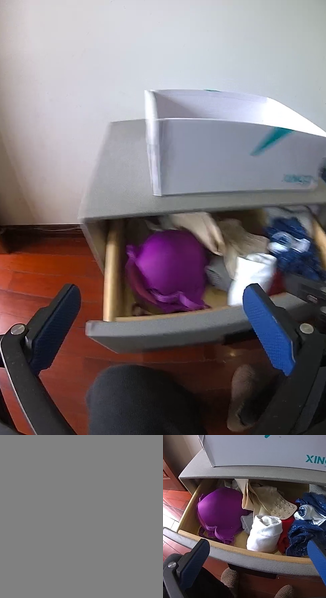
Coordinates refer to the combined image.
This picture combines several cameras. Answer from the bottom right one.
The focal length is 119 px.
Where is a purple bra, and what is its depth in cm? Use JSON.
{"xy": [219, 511], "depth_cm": 27.7}
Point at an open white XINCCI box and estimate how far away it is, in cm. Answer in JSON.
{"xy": [275, 446], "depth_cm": 19.1}
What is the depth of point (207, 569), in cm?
66.3
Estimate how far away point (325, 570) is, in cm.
6.9
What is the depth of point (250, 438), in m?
0.188
